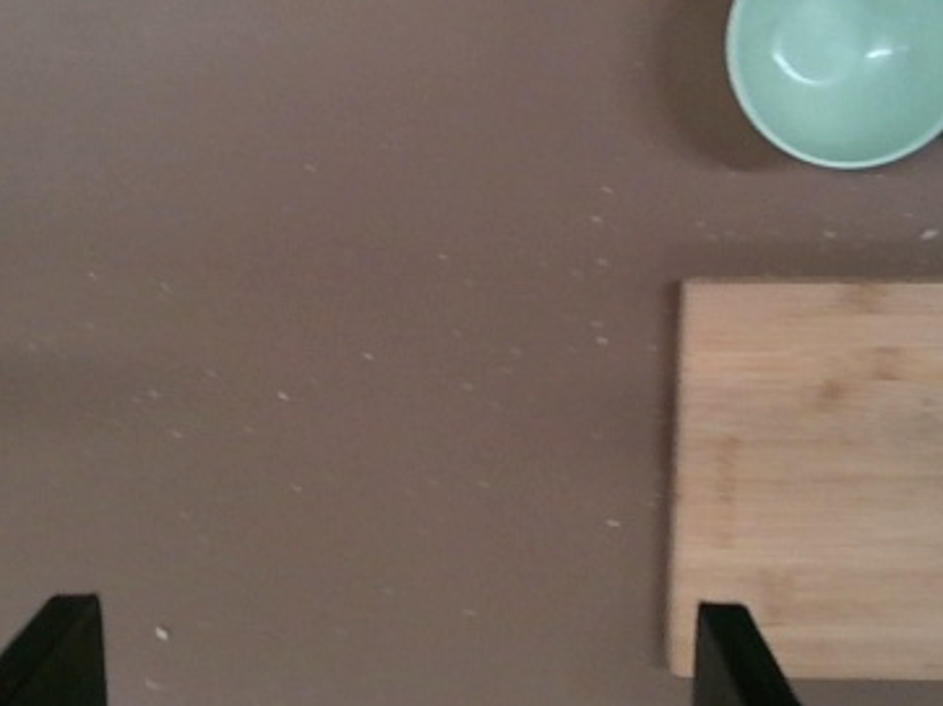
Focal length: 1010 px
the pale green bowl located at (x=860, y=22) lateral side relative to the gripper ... right
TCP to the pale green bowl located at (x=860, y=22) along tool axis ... 35.6 centimetres
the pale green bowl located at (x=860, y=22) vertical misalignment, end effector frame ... up by 13.8 centimetres
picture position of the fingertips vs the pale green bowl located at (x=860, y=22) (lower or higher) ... lower
